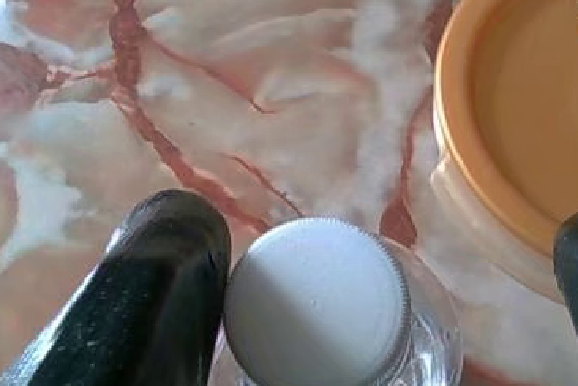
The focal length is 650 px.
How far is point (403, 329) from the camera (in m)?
0.092
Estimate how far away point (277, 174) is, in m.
0.251
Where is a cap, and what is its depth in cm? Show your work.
Pixel: (315, 310)
Edges: (225, 314), (408, 314)
Size in the image = 408 - 225 = 183 px
Physical size ≈ 2.7 cm
Distance from the camera = focal length * physical size / size in the image = 650 * 2.7 / 183 = 9.6 cm
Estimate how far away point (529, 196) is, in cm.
18.4
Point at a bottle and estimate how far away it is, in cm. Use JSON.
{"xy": [337, 372], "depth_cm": 8.9}
